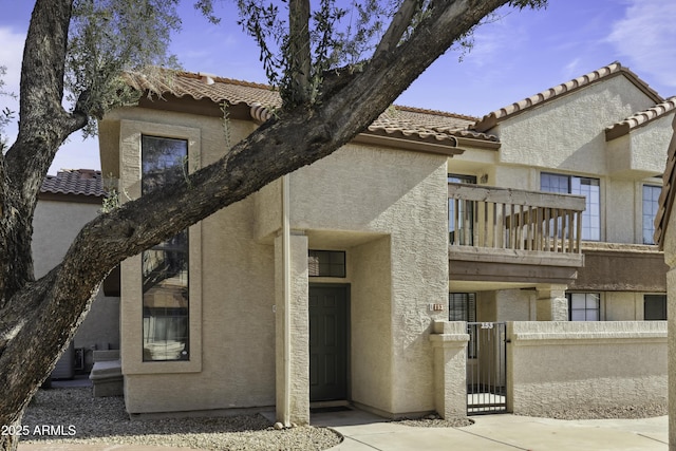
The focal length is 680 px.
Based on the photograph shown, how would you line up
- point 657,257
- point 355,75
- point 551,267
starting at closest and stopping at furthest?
1. point 355,75
2. point 551,267
3. point 657,257

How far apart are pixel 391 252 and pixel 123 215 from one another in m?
6.73

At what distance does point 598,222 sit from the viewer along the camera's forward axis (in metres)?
16.1

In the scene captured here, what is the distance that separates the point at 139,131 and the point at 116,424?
4.58 metres

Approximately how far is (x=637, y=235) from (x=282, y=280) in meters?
10.1

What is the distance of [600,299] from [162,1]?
12.2 metres

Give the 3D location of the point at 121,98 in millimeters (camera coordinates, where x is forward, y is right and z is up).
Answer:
(7660, -2439, 1431)

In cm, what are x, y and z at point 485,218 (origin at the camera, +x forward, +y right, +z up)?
(1266, 275, 14)

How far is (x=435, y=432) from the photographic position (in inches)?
394

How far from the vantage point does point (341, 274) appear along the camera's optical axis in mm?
12562

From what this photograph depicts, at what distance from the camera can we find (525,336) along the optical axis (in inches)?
457

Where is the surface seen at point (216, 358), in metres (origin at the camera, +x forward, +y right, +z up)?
(11.18, -2.01, -2.19)

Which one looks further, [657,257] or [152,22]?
[657,257]

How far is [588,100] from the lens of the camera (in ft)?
54.1

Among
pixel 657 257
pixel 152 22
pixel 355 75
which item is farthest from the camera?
pixel 657 257

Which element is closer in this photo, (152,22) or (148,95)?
(152,22)

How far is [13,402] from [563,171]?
13.6 meters

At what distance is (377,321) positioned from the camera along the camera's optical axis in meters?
11.4

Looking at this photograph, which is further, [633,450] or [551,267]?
[551,267]

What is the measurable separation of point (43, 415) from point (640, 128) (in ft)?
45.9

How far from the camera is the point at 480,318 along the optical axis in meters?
15.0

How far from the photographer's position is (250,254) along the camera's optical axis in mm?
11602

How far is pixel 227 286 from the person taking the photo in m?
11.4
